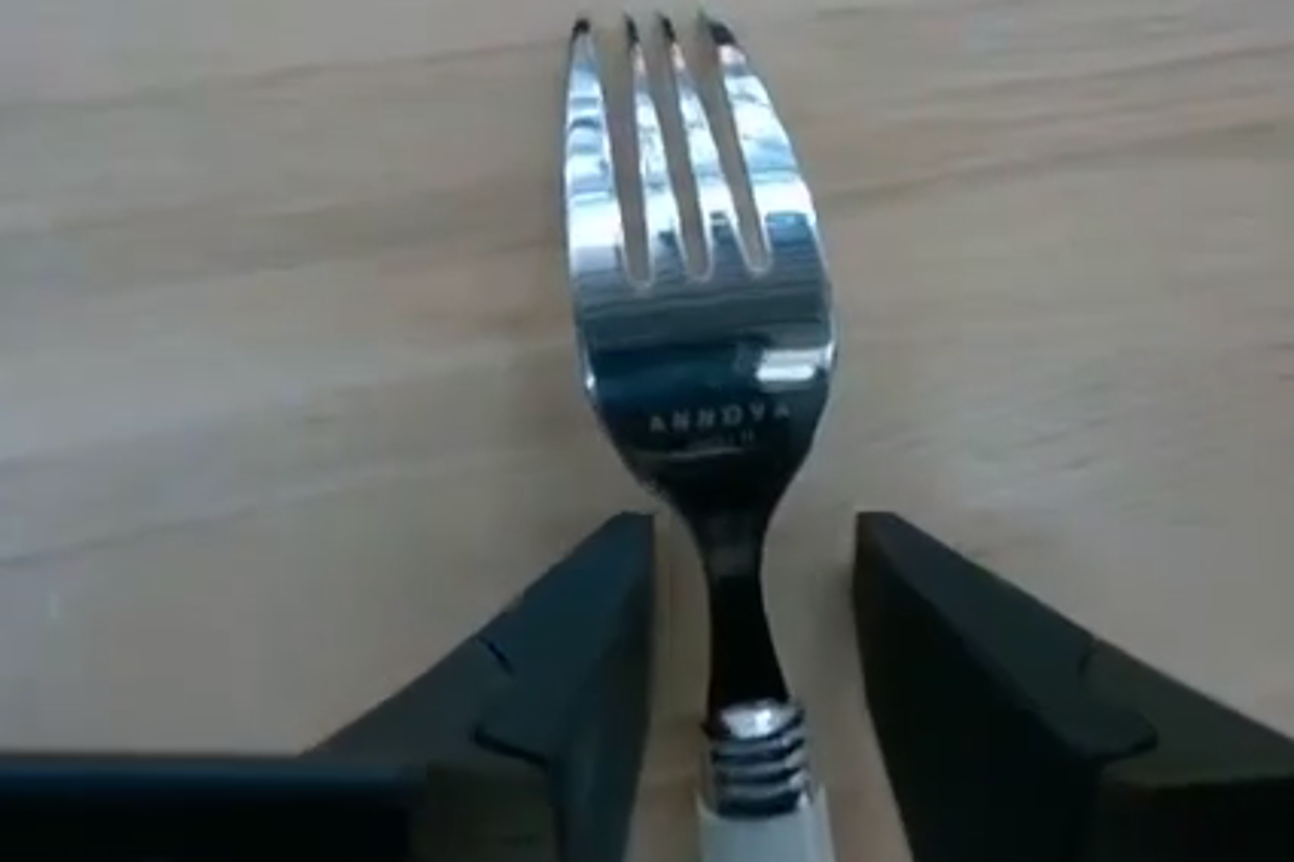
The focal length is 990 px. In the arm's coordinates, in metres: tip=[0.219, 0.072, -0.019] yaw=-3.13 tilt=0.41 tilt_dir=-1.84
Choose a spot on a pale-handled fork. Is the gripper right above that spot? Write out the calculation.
Pale-handled fork: at (701, 324)
Where the gripper would land: (767, 560)
Offset right in the image ≈ -0.011 m
Offset up in the image ≈ 0.023 m
Image right, in the arm's axes = (cos(yaw), sin(yaw)) = (cos(-3.13), sin(-3.13)) = (-1.000, -0.012)
Image up, in the arm's axes = (-sin(yaw), cos(yaw)) = (0.012, -1.000)
Move = offset right × image right + offset up × image up = -0.011 × (-1.000, -0.012) + 0.023 × (0.012, -1.000) = (0.011, -0.023) m
Target = tip + move = (0.219, 0.072) + (0.011, -0.023) = (0.230, 0.049) m
Length of the move = √(0.011² + (-0.023)²) = 0.025 m
Lined up (within 0.02 m)? 0.025 ≥ 0.02, so no
